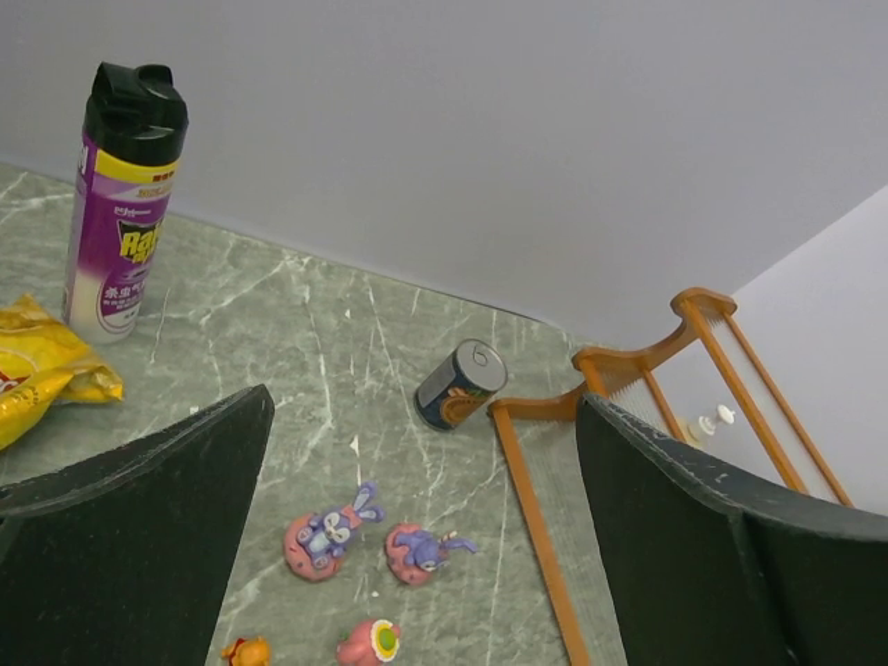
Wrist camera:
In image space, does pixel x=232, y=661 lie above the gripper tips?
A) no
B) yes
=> A
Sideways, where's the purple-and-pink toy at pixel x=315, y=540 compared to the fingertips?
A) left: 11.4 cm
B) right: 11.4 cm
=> A
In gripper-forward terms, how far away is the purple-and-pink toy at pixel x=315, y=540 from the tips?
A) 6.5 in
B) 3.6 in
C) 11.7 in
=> B
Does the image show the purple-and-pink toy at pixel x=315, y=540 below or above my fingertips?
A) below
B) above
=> A
